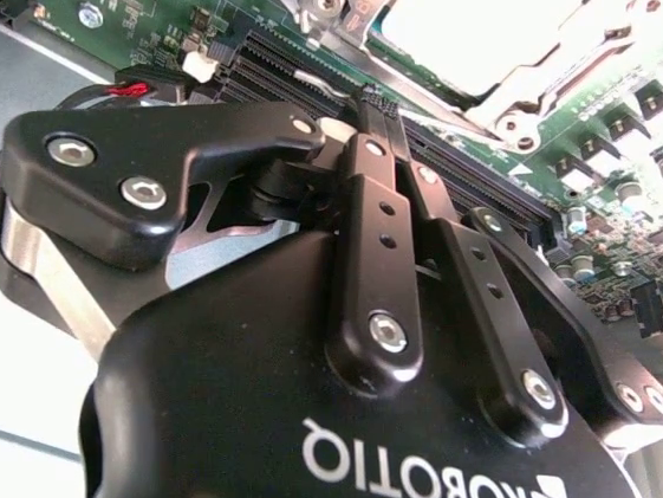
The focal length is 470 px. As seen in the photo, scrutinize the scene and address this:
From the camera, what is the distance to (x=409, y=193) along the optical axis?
111 mm

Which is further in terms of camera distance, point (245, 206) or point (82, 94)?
point (82, 94)

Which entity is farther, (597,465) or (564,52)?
(564,52)

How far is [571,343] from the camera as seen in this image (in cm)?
9.0

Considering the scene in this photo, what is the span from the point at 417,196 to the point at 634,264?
14.4cm

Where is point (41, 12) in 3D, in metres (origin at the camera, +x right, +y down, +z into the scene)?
(-0.099, -0.080, 0.156)

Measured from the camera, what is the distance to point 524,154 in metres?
0.17

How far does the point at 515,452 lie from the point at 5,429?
11.0 centimetres

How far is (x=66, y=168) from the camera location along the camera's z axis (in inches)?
2.53

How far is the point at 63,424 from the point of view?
4.43 inches

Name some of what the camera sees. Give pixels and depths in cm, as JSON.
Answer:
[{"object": "thin bright rod", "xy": [414, 88], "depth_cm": 15.0}, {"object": "cpu cover", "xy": [533, 83], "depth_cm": 14.0}]

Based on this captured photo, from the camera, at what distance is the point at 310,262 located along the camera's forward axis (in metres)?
0.08

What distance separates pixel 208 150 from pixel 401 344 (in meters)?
0.05

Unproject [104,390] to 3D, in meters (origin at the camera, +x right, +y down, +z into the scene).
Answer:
(-0.025, 0.016, 0.051)

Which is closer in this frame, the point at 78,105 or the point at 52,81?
the point at 78,105

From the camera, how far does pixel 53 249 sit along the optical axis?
66 millimetres

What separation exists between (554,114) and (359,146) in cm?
8.2

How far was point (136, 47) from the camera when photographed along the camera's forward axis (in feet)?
0.53
